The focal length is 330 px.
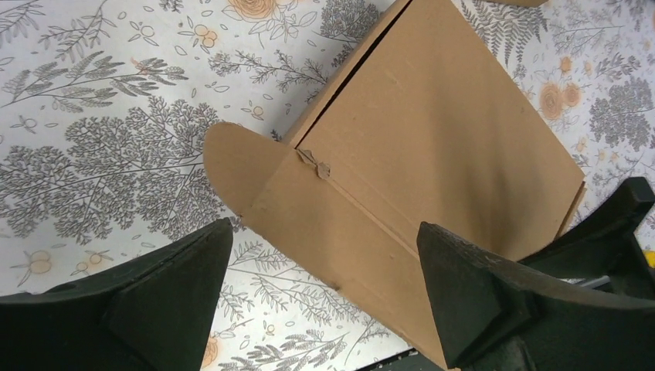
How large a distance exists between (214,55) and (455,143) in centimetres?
20.1

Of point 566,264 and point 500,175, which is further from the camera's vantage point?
point 500,175

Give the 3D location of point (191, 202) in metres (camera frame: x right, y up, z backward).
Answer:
(-0.104, -0.010, -0.249)

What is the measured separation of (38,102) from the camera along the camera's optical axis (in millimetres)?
213

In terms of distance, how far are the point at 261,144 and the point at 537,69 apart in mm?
364

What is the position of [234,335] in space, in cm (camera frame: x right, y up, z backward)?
(-7.6, -11.6, -26.3)

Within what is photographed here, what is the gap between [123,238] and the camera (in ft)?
0.764

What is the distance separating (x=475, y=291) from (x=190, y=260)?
86 millimetres

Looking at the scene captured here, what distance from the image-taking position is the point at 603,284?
43.7 cm

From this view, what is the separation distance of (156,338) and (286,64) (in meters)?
0.237

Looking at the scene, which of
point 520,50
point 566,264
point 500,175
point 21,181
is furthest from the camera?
point 520,50

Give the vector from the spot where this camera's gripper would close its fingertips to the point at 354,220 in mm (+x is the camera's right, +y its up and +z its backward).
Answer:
(19, -3, -81)

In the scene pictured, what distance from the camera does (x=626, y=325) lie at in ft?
0.151

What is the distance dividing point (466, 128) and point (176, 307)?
0.248 meters

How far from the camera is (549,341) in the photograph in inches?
2.40

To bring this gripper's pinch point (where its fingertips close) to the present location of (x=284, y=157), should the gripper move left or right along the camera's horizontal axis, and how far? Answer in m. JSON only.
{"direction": "left", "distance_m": 0.026}

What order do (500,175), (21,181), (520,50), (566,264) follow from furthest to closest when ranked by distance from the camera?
(520,50), (500,175), (566,264), (21,181)

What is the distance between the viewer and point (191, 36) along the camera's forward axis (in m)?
0.247

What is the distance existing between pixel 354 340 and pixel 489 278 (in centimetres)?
25.0

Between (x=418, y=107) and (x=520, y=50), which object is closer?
(x=418, y=107)

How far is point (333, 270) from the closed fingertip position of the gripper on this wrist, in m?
0.071

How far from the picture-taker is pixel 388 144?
241 millimetres

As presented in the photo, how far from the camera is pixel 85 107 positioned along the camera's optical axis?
0.223m

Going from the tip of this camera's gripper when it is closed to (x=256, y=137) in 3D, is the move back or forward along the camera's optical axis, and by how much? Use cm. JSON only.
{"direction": "forward", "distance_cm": 5.9}

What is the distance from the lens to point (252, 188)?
0.640 ft

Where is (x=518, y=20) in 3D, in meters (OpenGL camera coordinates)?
(0.219, 0.195, -0.379)

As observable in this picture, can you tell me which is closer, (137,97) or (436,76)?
(137,97)
